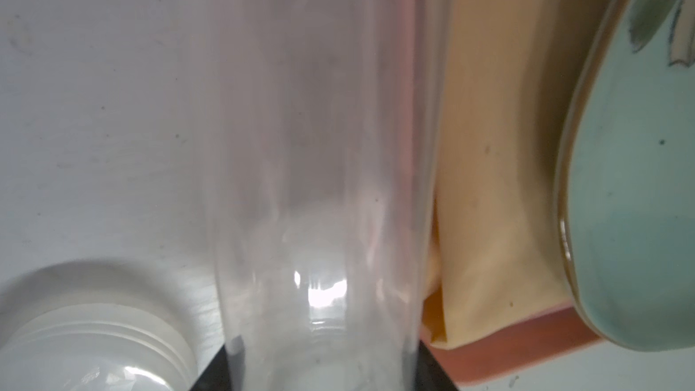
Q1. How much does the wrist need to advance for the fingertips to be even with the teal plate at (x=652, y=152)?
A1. About 4.8 centimetres.

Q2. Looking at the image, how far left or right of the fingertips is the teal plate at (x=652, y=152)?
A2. Maybe 12.9 centimetres to the right.

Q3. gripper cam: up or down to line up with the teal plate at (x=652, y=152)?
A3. Move up in the image.

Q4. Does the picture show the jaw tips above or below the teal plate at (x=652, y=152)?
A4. The jaw tips appear below the teal plate at (x=652, y=152) in the picture.

